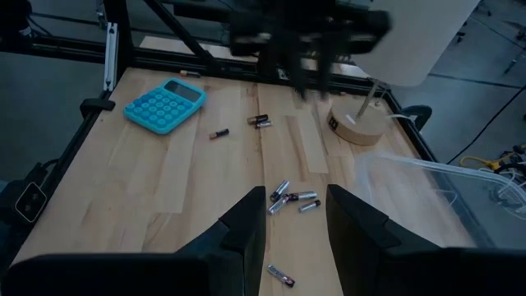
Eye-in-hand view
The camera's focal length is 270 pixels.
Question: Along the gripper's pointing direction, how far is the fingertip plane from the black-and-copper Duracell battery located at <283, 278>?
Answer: Roughly 194 mm.

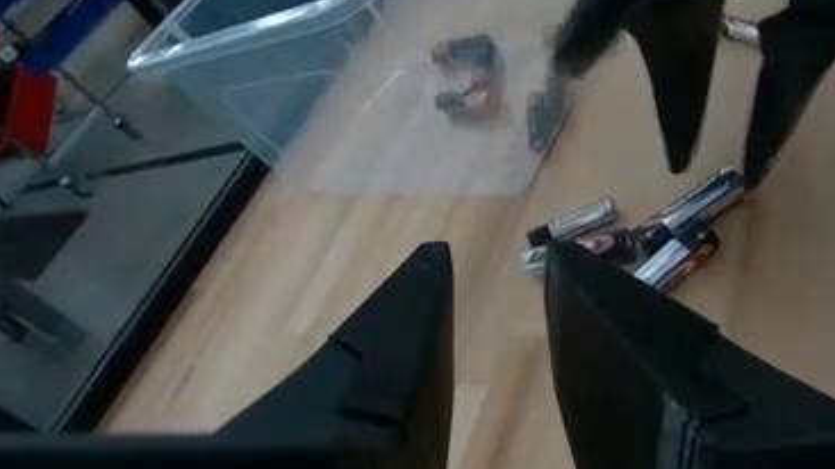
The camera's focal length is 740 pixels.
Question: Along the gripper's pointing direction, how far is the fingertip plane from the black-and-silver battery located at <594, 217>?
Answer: Roughly 213 mm.

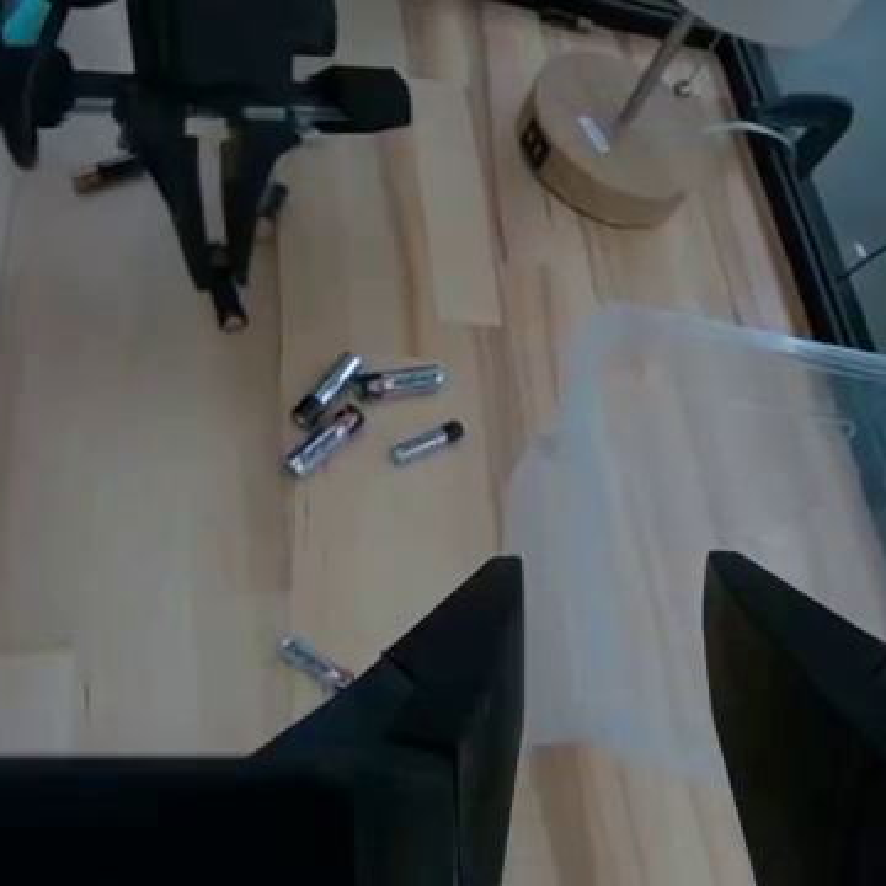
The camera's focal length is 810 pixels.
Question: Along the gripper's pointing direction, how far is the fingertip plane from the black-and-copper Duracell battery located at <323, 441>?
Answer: Roughly 299 mm.

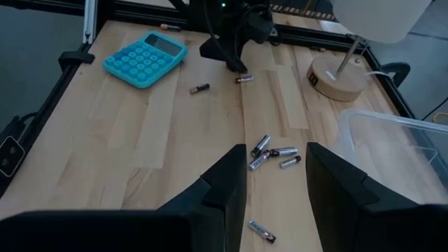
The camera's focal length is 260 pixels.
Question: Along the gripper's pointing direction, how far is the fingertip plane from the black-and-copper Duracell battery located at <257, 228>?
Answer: Roughly 196 mm.

